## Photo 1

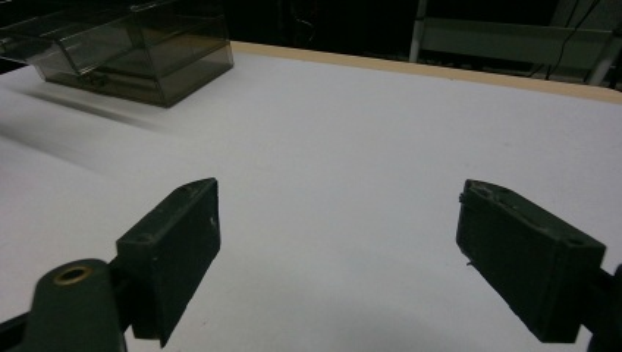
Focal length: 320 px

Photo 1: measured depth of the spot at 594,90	370 millimetres
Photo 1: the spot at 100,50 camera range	292 millimetres
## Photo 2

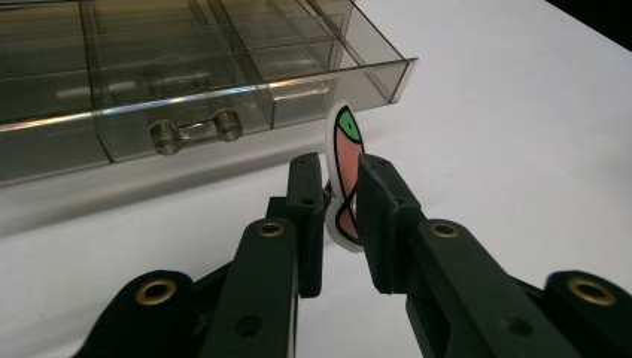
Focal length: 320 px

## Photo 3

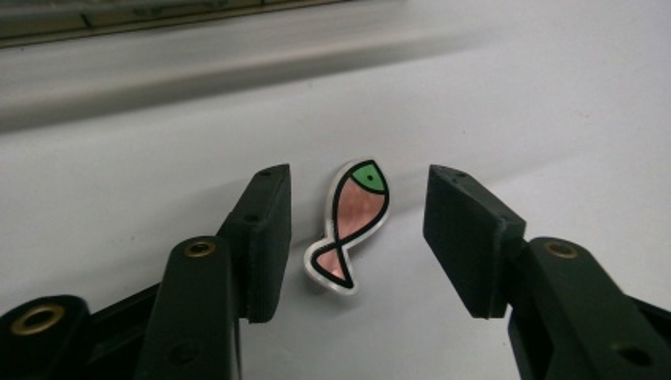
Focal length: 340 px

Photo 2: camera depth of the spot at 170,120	130 millimetres
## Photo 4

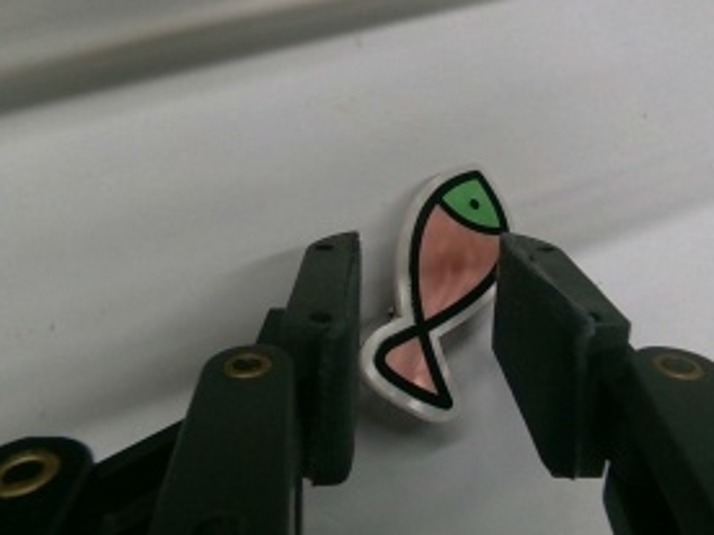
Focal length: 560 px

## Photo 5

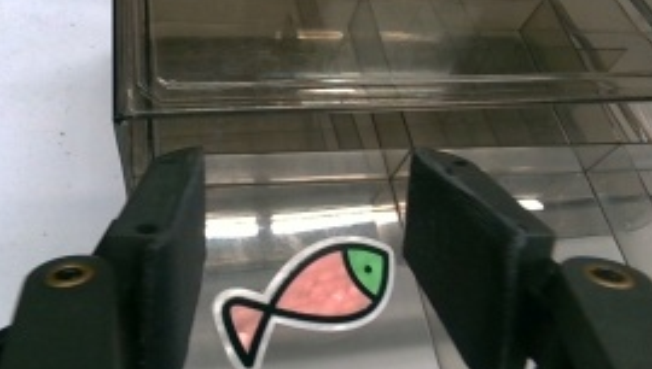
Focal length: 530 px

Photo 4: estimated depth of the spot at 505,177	124 millimetres
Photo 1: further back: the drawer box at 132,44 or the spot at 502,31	the spot at 502,31
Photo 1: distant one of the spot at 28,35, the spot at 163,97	the spot at 163,97
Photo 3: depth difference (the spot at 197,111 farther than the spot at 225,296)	75 millimetres
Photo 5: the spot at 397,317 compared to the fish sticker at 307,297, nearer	the fish sticker at 307,297
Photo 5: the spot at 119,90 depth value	114 millimetres
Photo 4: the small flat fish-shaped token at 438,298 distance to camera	98 millimetres
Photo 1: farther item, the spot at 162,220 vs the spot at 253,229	the spot at 253,229
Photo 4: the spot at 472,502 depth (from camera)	101 millimetres
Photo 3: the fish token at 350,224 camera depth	121 millimetres
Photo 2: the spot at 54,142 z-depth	117 millimetres
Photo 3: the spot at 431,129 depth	152 millimetres
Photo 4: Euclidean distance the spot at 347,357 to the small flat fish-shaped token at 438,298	28 millimetres
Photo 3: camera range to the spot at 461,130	155 millimetres
